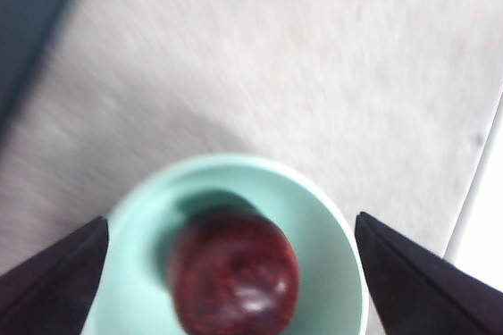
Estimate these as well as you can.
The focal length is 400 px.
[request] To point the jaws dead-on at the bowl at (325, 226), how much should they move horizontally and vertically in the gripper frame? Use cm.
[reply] Right 4.1 cm; down 3.7 cm.
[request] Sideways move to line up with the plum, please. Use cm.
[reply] Left 0.2 cm.
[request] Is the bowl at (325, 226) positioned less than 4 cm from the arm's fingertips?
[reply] No.
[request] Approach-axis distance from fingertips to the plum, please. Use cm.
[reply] Approximately 3.1 cm.
